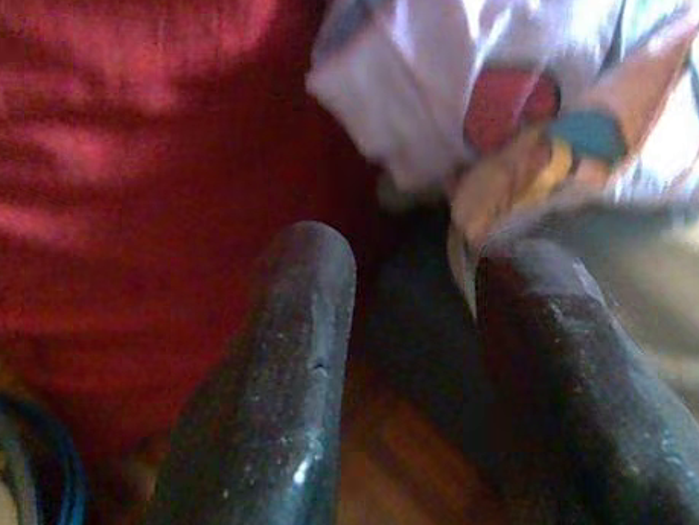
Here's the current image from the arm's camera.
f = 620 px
What's the distance to the point at (297, 227) from the camera position? In centimeters, please. No need to be exact. Just the number.
10
What is the depth value of the point at (622, 95)? In centimeters, please. No need to be exact. Just the number.
30
Find the depth of the point at (580, 52). In centimeters, please. No need to be exact. Just the number.
32
Depth to the point at (446, 81), please. In centimeters, please. No need to be exact. Just the number.
32
Out of the point at (9, 75) and the point at (38, 200), which is closer in?
point at (9, 75)
How far does the point at (23, 286) lie from the point of view of this shot? In centimeters, please. No need to be exact. Just the number.
37
